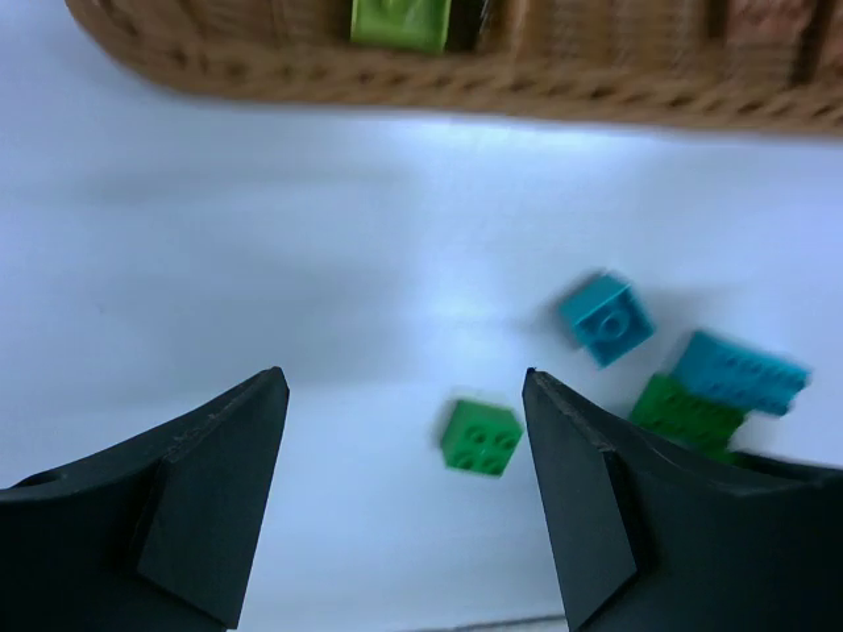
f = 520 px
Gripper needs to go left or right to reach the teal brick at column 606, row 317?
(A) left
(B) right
(B)
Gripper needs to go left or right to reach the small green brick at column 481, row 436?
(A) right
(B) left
(A)
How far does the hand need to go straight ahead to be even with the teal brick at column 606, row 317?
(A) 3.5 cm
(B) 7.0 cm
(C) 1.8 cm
(B)
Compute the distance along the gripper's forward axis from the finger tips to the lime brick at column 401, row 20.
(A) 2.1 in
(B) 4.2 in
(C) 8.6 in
(B)
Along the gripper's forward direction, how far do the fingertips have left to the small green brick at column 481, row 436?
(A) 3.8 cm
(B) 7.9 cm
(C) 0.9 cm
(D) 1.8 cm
(A)
